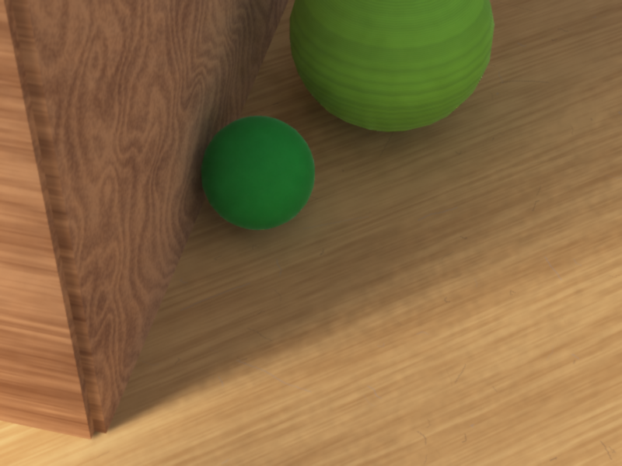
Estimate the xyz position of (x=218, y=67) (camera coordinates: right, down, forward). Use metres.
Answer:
(-0.035, -0.063, 0.502)

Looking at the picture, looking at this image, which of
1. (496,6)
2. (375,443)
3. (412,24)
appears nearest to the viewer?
(375,443)

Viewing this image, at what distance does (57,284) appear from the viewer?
384mm

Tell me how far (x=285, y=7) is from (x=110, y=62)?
0.769 ft

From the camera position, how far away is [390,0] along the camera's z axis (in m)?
0.492

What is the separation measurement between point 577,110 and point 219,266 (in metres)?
0.171

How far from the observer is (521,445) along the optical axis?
1.442 feet

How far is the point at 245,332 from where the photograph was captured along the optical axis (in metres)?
0.472

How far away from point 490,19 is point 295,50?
0.253 feet

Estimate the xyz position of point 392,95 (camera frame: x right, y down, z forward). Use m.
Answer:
(0.031, -0.052, 0.502)

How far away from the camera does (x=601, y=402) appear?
0.452 metres

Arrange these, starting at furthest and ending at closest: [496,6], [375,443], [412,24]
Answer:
[496,6] → [412,24] → [375,443]

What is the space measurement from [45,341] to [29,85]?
10.2 cm

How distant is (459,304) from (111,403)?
0.429 ft

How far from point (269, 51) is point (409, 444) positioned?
213 mm

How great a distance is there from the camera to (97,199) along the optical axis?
1.280 feet

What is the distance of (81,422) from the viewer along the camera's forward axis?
43.4 cm

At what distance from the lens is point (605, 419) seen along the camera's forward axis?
44.7 centimetres

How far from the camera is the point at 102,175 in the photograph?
390 millimetres

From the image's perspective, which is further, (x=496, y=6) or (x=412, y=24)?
(x=496, y=6)

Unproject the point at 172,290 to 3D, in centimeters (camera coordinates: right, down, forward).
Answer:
(-5.1, 2.1, 48.6)
